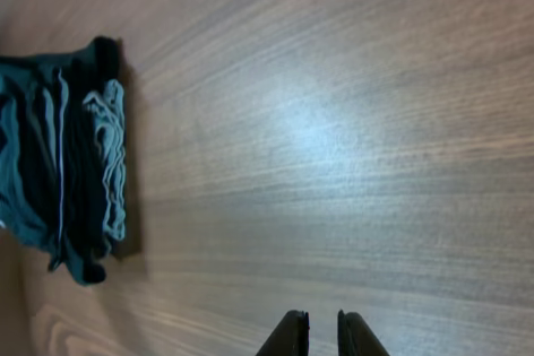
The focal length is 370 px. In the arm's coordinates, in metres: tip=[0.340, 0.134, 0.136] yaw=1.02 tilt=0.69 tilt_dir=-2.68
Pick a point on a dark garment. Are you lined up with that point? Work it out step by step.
Dark garment: at (50, 201)
Spot straight below the gripper: (467, 236)
Error right in the picture: about -0.427 m
Error up in the picture: about -0.004 m
Picture right, in the arm's axes = (cos(yaw), sin(yaw)) = (cos(1.02), sin(1.02)) = (0.523, 0.852)
Picture up, in the arm's axes = (-sin(yaw), cos(yaw)) = (-0.852, 0.523)
Move = error right * picture right + error up * picture up = -0.427 * (0.523, 0.852) + (-0.004) * (-0.852, 0.523) = (-0.220, -0.366) m
Target = tip + move = (0.340, 0.134) + (-0.220, -0.366) = (0.120, -0.232) m
Distance to move = sqrt((-0.220)^2 + (-0.366)^2) = 0.427 m
Lined up (within 0.02 m)? 0.427 >= 0.02, so no
